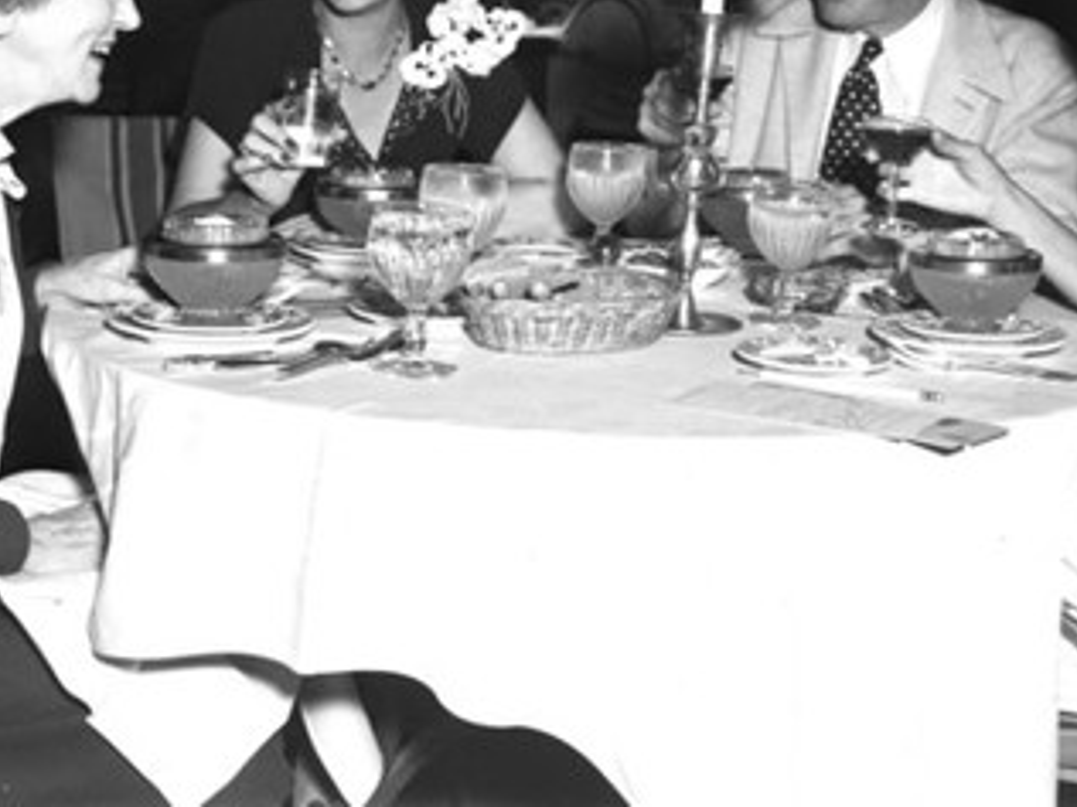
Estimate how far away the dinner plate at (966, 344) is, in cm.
262.7
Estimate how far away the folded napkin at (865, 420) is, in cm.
232.6
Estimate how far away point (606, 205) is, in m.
2.87
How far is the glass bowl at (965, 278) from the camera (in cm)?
264.6
